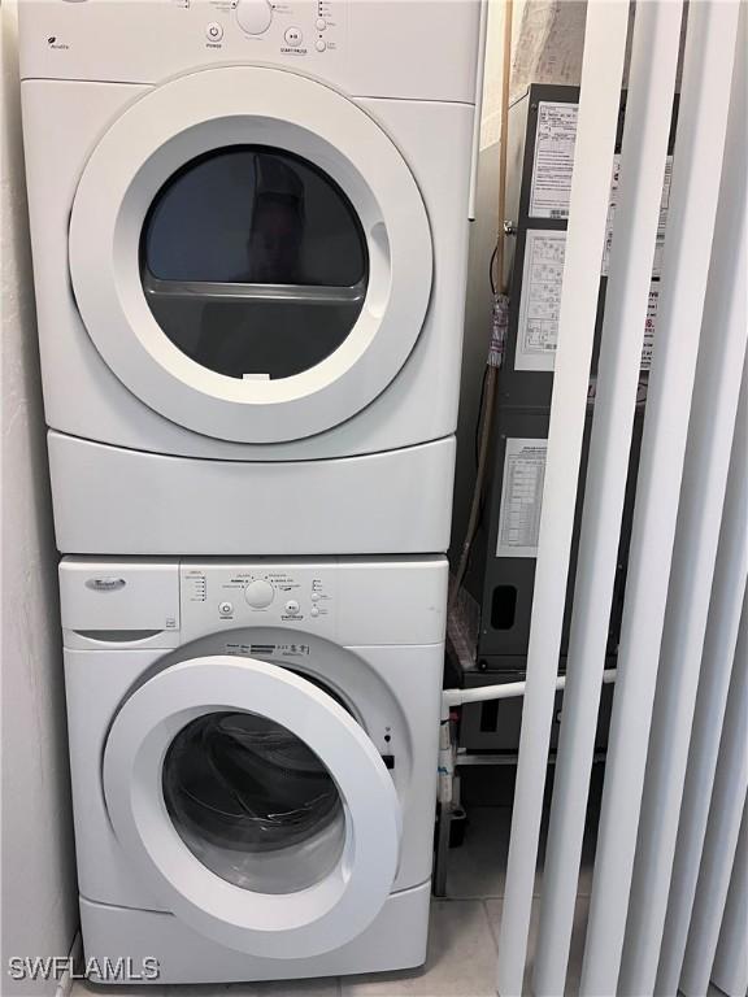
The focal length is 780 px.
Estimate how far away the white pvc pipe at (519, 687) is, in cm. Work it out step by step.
Opposite edges: (443, 699), (616, 677)
Actual size ≈ 30.8 cm
Size in pixels = √((616 − 443)² + (699 − 677)²) = 174 px
Distance from the camera = focal length × actual size / size in pixels = 780 × 30.8 / 174 = 138.1 cm
